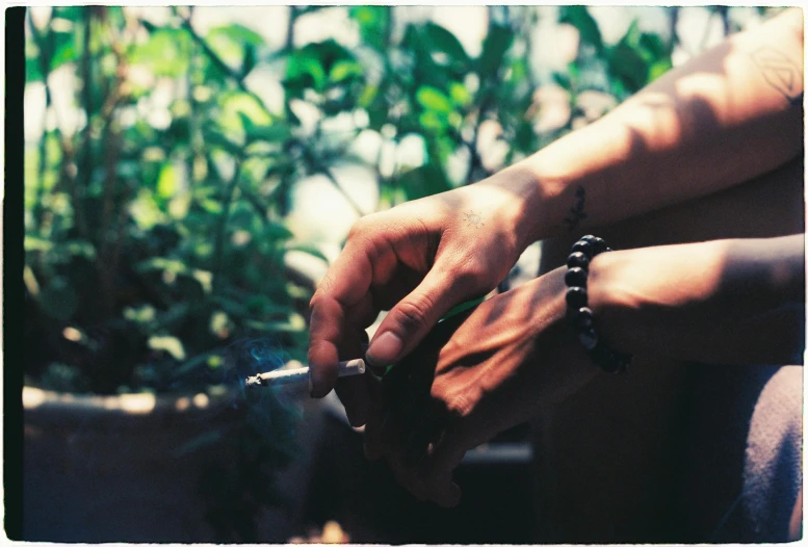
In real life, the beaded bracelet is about 75 mm long.
